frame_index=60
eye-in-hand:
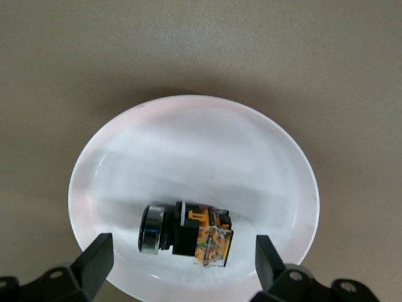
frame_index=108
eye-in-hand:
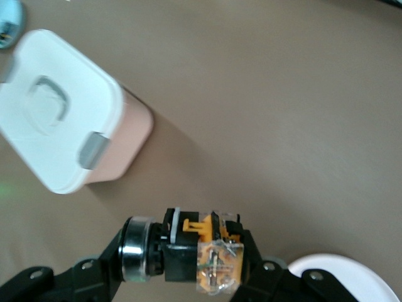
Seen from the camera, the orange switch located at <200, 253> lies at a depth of 4.8 in.
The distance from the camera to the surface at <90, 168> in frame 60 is 7.0 in.
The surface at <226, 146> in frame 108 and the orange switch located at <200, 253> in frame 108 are 14.7 in apart.
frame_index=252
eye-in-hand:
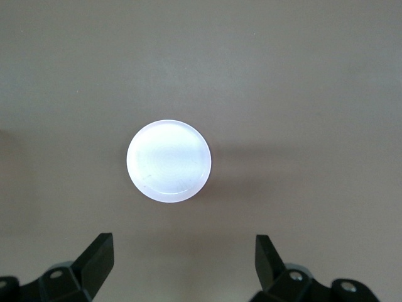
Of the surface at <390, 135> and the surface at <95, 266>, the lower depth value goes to the surface at <95, 266>.
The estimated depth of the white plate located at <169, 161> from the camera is 21.5 in.
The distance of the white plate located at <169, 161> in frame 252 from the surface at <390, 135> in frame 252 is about 19.7 in.
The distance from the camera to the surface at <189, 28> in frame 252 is 19.9 in.
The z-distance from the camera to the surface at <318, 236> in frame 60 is 8.1 in.
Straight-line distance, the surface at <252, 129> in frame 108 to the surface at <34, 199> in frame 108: 25.1 in.
